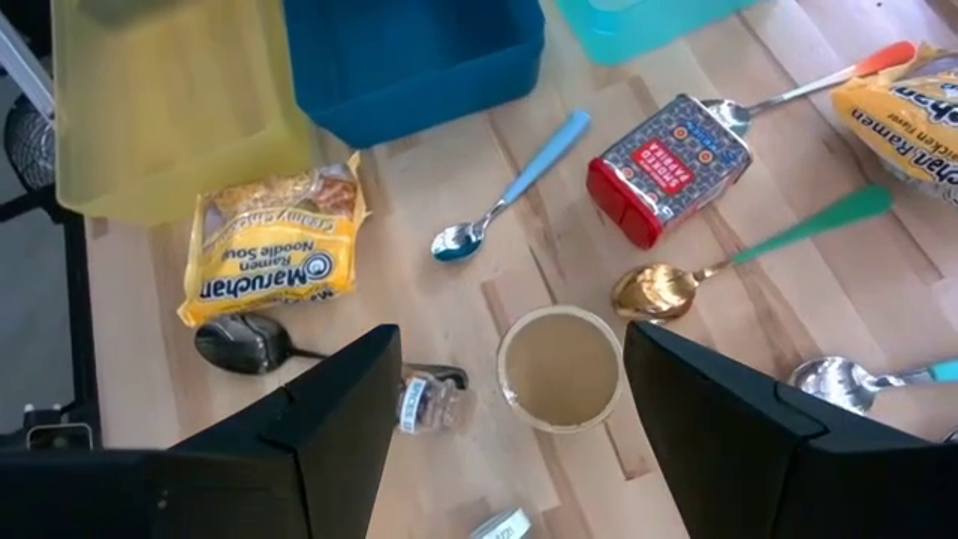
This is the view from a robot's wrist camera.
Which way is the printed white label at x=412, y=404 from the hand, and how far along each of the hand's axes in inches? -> 2.0 in to the left / 5.1 in down / 6.2 in forward
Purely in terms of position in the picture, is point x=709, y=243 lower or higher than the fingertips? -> higher
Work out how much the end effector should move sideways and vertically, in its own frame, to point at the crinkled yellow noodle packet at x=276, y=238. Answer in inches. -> 6.1 in to the left / 1.9 in down
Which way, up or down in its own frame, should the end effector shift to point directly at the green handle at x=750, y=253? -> down
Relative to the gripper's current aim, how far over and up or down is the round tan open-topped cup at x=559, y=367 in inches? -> 1.1 in to the right / 2.7 in down
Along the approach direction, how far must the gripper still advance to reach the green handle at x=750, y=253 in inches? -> 8.4 in
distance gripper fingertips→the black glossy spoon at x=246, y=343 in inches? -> 11.7 in
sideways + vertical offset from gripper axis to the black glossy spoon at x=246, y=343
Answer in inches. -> 6.9 in to the left / 4.6 in down
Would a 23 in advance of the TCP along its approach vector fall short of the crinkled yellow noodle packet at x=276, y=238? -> no
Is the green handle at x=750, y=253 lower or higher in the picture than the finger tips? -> higher
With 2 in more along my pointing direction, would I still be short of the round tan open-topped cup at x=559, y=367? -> yes
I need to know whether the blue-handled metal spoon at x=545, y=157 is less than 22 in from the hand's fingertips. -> yes
